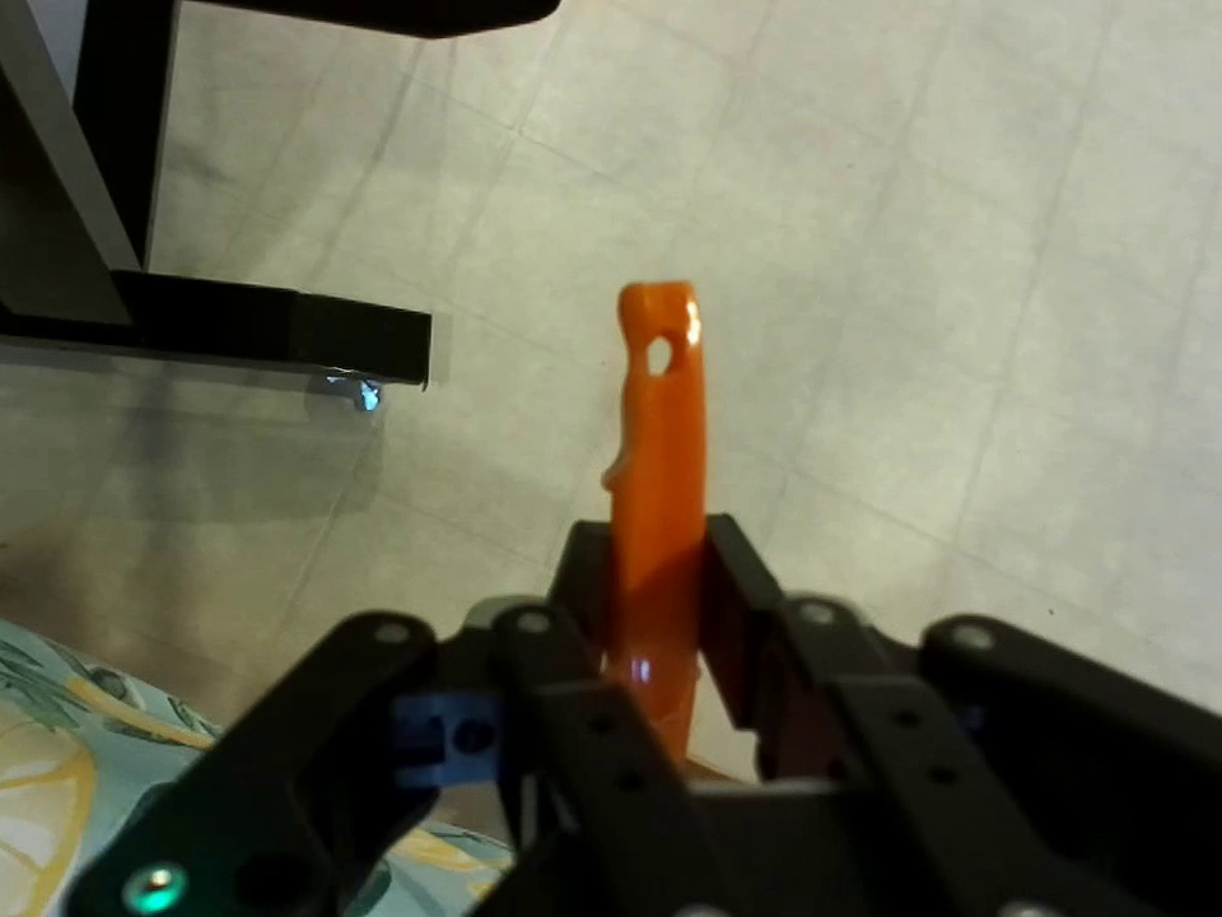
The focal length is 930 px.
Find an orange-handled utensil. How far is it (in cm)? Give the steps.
Pixel: (661, 432)
Edge pixels: (611, 525), (707, 525)
Span in pixels = 707 - 611 = 96 px
Physical span ≈ 1.7 cm
Depth = focal length * physical span / span in pixels = 930 * 1.7 / 96 = 16.5 cm
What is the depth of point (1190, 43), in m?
1.352
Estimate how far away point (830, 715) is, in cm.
10.4
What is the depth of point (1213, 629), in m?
1.178
